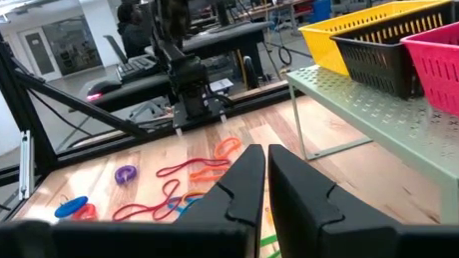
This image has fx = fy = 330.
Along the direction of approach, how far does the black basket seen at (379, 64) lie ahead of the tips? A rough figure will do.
Roughly 0.17 metres ahead of the tips.
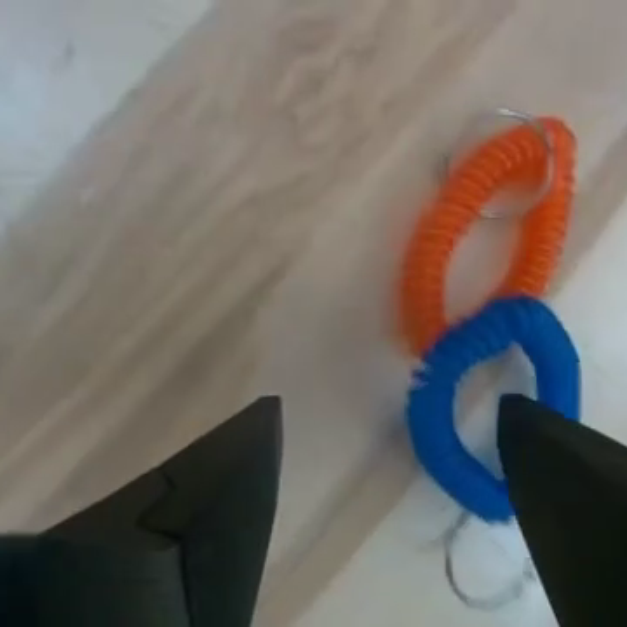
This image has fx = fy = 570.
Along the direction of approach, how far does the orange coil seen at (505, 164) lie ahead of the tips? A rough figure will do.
Roughly 0.04 metres ahead of the tips.
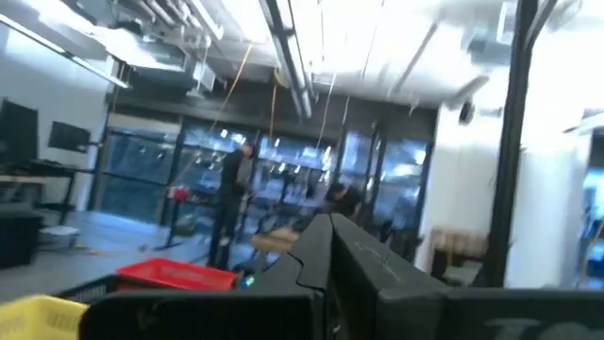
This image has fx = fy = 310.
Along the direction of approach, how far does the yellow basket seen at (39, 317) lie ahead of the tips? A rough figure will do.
Roughly 0.14 metres ahead of the tips.
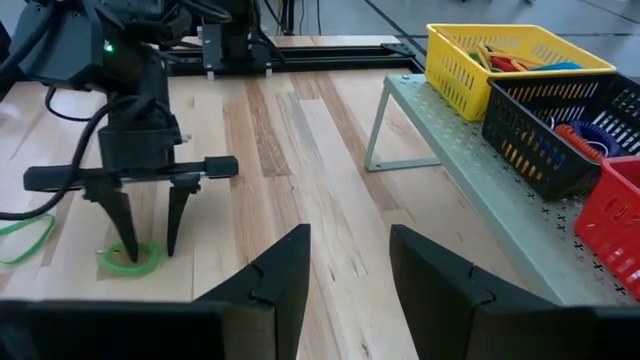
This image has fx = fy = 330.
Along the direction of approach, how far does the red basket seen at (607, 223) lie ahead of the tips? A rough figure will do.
Roughly 0.09 metres ahead of the tips.
